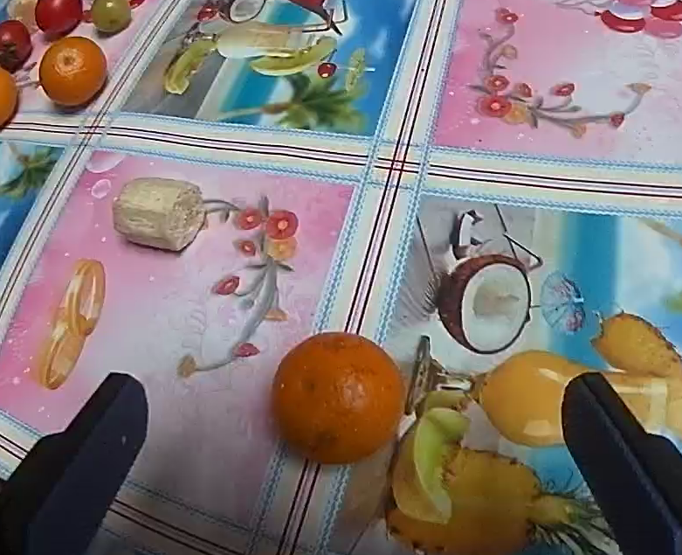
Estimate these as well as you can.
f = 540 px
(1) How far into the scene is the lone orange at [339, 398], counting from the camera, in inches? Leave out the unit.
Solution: 5.0
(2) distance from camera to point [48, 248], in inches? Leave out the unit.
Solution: 7.9
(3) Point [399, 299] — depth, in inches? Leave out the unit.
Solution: 6.6
